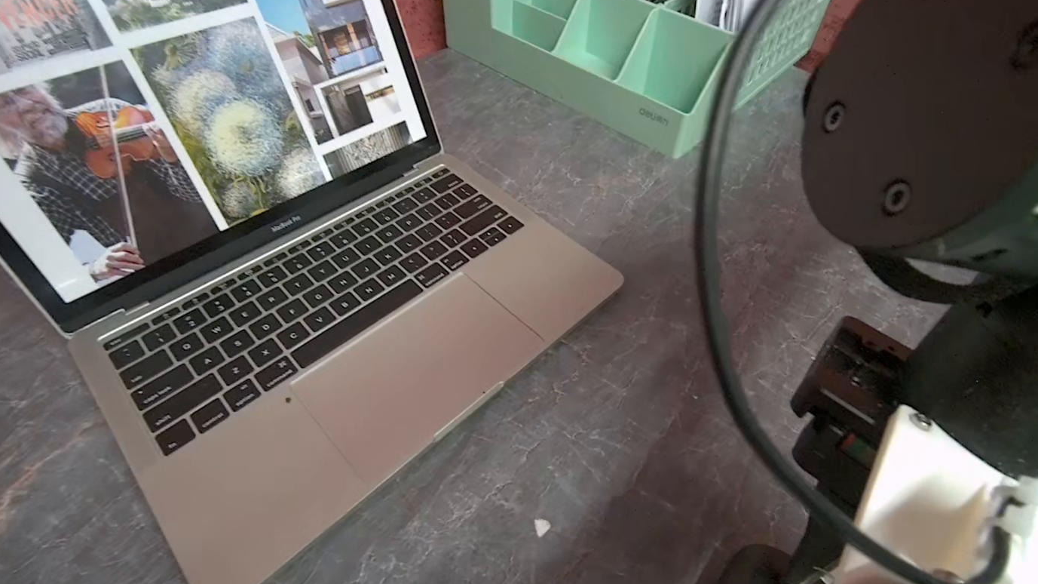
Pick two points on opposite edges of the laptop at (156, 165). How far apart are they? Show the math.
Actual size ≈ 30.7 cm
Opposite edges: (6, 268), (393, 5)
Apparent size = √((393 - 6)² + (268 - 5)²) = 468 px
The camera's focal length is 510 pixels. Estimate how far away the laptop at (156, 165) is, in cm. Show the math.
Depth = focal length × actual size / apparent size = 510 × 30.7 / 468 = 33.5 cm
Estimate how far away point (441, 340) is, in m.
0.336
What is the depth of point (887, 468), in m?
0.144
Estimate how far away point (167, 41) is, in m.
0.320
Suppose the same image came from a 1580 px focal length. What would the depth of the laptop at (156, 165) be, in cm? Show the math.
Depth = focal length × actual size / apparent size = 1580 × 30.7 / 468 = 103.6 cm
